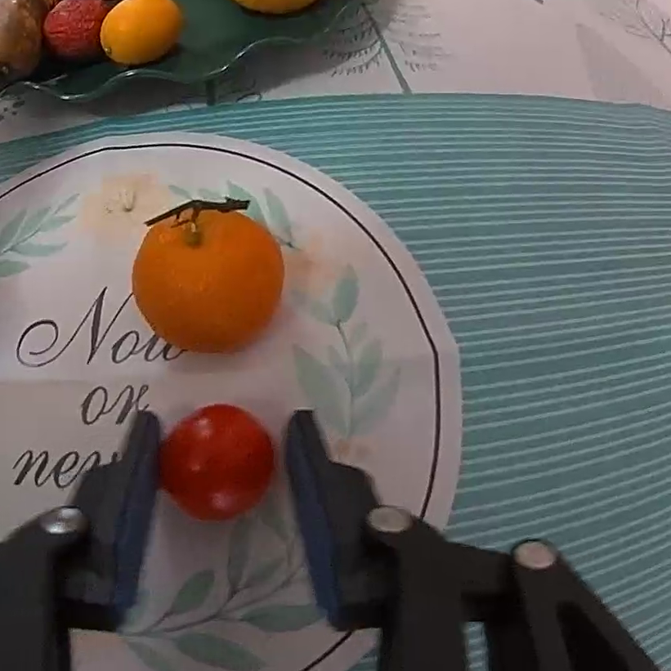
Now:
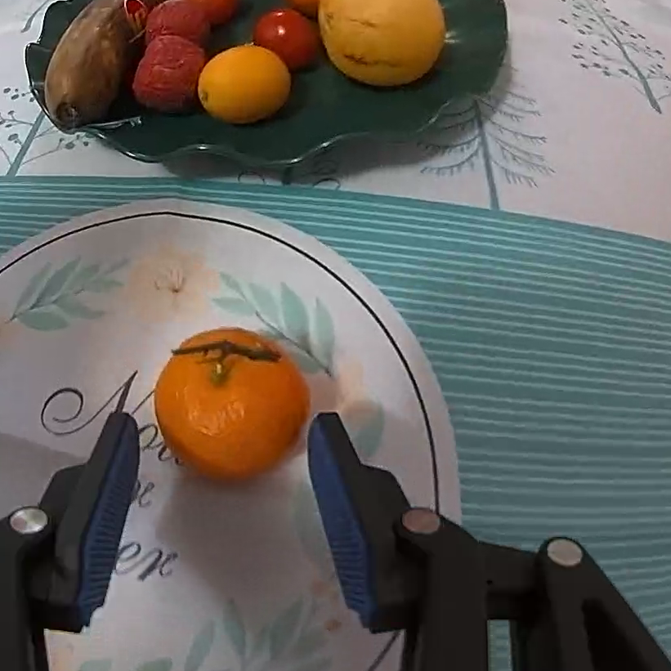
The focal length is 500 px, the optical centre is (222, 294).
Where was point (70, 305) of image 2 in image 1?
[26, 248]
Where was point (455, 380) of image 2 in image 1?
[413, 230]
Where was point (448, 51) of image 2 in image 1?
out of view
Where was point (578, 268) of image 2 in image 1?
[496, 127]
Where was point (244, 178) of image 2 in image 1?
[171, 108]
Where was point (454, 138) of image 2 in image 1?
[357, 45]
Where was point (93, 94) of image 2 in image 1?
[22, 54]
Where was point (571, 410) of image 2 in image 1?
[527, 239]
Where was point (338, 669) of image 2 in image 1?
hidden
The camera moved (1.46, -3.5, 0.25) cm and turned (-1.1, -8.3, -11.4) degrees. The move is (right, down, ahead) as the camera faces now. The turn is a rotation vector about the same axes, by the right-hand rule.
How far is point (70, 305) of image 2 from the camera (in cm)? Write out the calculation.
Same point in image 1: (26, 248)
Lens distortion: too large to triangulate
Estimated depth ≈ 17.5 cm
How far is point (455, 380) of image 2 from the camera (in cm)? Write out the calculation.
Same point in image 1: (413, 230)
Lens distortion: too large to triangulate
Estimated depth ≈ 13.9 cm
